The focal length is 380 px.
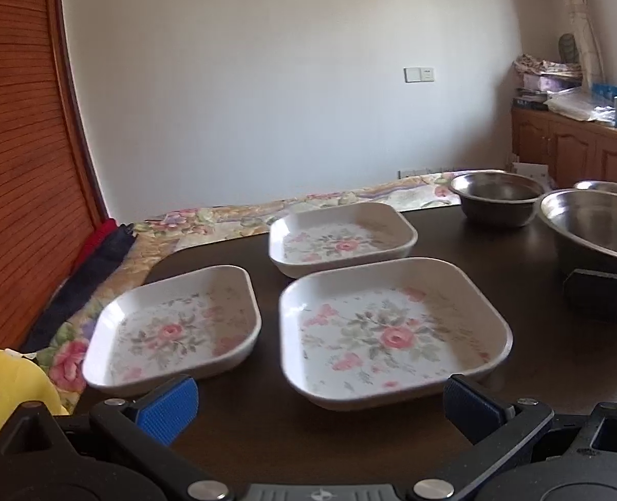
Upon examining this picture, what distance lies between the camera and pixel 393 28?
1.810m

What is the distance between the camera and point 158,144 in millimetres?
2004

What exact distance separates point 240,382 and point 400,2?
2.163 metres

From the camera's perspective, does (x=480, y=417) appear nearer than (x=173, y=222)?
Yes

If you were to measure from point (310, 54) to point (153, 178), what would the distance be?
110.6 cm

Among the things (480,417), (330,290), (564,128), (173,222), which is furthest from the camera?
(564,128)

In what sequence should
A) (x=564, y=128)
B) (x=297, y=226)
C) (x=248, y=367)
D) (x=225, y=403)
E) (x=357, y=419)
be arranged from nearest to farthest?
1. (x=357, y=419)
2. (x=225, y=403)
3. (x=248, y=367)
4. (x=297, y=226)
5. (x=564, y=128)

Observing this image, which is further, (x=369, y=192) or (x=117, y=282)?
(x=369, y=192)

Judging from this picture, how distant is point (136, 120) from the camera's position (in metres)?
1.936

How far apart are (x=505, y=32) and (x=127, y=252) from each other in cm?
226.0

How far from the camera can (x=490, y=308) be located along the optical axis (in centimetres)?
23.9

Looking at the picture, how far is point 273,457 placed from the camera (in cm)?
18.7

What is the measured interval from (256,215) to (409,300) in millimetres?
1094

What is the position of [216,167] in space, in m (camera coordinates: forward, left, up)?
(2.079, 0.515, 0.472)

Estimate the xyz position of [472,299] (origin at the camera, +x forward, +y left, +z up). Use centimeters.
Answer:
(26.0, -11.9, -3.3)

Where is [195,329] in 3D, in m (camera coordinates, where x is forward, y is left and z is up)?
(0.308, 0.095, -0.064)

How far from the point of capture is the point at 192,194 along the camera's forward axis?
213.3 cm

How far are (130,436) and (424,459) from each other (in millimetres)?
154

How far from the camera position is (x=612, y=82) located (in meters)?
1.421

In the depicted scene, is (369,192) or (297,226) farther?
(369,192)

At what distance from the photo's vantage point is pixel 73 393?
0.569 m

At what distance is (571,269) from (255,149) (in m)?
1.944

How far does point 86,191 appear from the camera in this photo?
3.590ft
